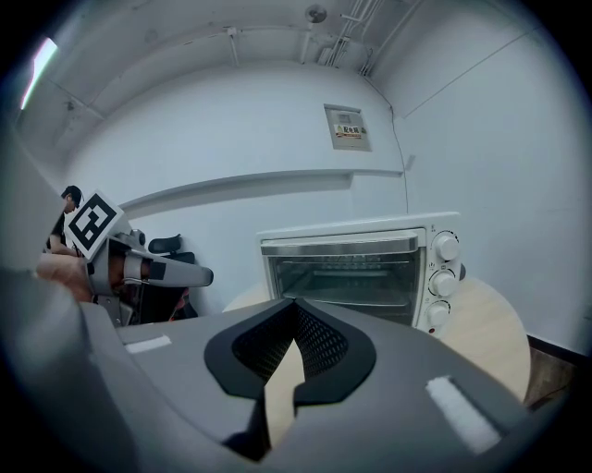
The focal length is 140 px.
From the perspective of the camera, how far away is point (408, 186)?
121.8cm

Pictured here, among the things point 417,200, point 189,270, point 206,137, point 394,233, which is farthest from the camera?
point 417,200

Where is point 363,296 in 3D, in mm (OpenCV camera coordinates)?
(170, 163, 319)

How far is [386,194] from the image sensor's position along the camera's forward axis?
125.7cm

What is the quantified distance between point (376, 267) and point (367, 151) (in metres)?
1.253

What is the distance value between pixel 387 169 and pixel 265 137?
121.0 cm

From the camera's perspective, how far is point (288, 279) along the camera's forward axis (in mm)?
390

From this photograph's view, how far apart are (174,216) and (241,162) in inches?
31.78

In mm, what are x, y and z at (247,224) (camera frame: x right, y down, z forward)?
(-429, -65, 1158)

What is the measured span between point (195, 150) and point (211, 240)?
807 mm

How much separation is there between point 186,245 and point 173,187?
0.518 meters

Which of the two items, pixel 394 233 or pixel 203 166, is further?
pixel 203 166

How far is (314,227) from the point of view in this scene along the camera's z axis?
266 millimetres

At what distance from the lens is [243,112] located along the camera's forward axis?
0.984 metres

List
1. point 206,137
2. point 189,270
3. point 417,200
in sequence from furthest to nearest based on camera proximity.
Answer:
point 417,200
point 206,137
point 189,270

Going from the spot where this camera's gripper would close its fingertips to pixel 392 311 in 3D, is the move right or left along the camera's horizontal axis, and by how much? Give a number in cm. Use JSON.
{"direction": "right", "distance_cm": 22.4}

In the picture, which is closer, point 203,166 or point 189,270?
point 189,270

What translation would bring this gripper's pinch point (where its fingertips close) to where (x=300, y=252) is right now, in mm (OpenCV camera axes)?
(12, -19, 129)

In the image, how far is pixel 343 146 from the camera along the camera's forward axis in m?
1.156

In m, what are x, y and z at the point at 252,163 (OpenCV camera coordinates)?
(-0.360, -0.554, 1.015)

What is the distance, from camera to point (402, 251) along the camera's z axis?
167mm

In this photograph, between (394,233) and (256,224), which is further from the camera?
(256,224)

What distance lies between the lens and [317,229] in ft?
0.849

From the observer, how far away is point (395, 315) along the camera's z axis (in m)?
0.252

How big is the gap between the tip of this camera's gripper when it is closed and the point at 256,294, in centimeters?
53.6

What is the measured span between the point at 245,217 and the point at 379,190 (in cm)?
130.5

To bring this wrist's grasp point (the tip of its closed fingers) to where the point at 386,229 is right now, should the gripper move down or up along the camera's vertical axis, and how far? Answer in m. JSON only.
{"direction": "up", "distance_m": 0.058}
